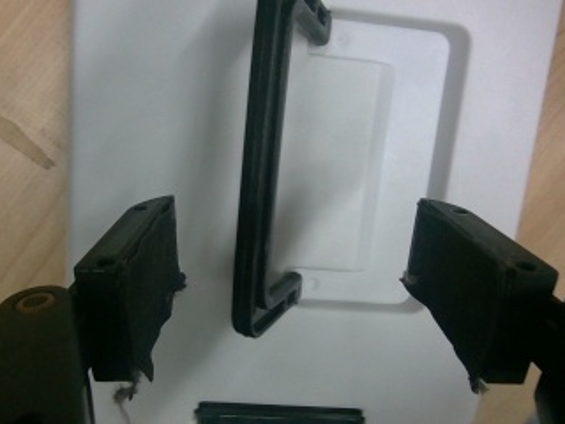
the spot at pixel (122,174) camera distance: 14.1 cm
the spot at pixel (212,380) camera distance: 15.8 cm
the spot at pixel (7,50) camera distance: 14.9 cm
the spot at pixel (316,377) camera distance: 16.2 cm
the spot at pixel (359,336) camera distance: 16.1 cm
